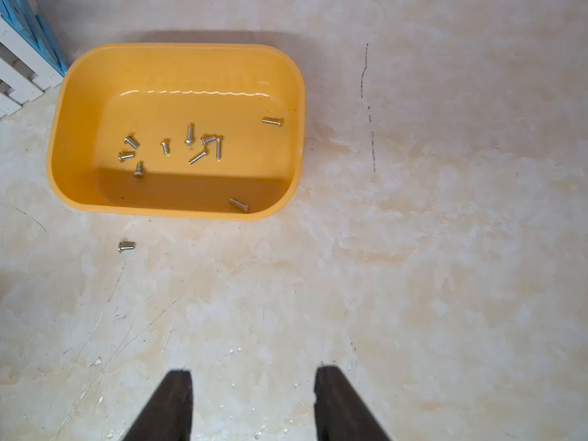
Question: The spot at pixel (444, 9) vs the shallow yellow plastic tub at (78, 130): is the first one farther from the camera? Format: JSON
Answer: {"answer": true}

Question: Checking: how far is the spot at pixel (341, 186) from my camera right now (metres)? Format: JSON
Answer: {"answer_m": 0.369}

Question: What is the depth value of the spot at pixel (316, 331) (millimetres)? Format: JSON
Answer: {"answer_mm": 341}

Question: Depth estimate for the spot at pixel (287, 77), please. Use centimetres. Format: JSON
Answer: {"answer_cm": 33.4}

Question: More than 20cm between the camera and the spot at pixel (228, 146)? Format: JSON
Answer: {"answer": true}

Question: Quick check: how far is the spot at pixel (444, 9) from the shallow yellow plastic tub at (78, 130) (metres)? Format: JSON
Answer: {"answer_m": 0.439}

